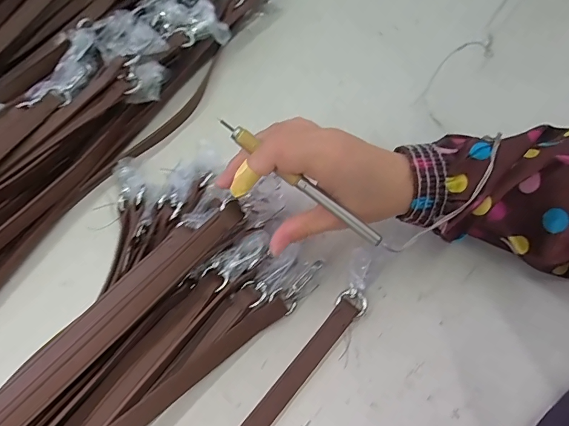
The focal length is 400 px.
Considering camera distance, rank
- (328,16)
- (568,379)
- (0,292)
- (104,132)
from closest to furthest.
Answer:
(568,379), (0,292), (104,132), (328,16)

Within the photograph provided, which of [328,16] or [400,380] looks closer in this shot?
[400,380]

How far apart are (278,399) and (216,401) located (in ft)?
0.145

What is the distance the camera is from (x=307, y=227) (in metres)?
0.284

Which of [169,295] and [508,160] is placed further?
[169,295]

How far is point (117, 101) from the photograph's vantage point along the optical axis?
38.8 centimetres

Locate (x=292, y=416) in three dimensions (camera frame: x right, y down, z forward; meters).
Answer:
(0.005, 0.140, 0.276)

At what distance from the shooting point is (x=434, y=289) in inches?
12.47

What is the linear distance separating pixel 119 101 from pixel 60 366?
24.1 cm

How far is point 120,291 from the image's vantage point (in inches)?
12.33

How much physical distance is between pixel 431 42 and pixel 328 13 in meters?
0.268

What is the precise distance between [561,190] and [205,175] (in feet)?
0.897

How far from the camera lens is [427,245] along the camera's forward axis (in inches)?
13.10

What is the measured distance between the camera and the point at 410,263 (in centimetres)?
32.7

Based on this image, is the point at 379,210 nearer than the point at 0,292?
Yes

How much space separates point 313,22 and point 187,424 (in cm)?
88.1

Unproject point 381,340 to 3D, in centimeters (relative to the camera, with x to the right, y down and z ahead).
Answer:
(7.3, 9.5, 30.0)

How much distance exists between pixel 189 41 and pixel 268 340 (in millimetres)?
327

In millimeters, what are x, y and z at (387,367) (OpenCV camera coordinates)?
(74, 112, 290)

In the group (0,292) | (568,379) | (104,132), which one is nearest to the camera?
(568,379)

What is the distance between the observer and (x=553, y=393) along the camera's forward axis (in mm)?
268

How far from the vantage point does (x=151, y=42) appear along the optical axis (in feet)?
1.345

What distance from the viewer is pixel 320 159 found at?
0.265 meters
